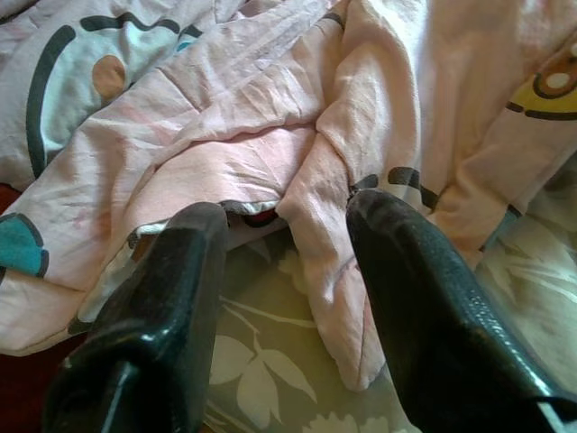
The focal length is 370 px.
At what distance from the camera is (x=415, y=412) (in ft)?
0.229

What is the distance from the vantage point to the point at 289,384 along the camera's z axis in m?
0.225

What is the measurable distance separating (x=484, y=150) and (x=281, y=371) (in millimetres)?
186

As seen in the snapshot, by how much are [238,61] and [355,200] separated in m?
0.249

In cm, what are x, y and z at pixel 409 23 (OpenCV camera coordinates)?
(8.8, -13.3, 25.0)

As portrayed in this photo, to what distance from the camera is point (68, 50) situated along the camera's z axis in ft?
0.924

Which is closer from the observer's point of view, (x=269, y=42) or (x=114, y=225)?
(x=114, y=225)

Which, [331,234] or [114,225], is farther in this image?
[114,225]

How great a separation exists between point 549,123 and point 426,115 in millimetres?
66

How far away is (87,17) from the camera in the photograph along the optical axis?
294 millimetres

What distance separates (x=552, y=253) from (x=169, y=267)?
0.868 feet

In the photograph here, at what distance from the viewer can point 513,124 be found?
208 mm

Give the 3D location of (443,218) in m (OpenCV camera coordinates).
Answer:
(0.102, 0.003, 0.231)

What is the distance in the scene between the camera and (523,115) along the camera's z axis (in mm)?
204

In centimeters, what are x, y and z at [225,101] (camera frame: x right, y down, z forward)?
(-4.1, -7.9, 25.2)

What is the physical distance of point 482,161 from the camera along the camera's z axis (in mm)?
220

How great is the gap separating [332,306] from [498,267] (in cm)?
12.0

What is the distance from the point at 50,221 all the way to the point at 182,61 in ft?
0.540

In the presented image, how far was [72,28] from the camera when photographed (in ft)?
0.942

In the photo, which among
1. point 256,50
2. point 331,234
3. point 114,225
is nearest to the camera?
point 331,234

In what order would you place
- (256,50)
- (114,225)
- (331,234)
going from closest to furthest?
(331,234)
(114,225)
(256,50)

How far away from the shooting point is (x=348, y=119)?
0.736 feet

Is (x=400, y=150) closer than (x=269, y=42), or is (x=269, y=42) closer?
(x=400, y=150)
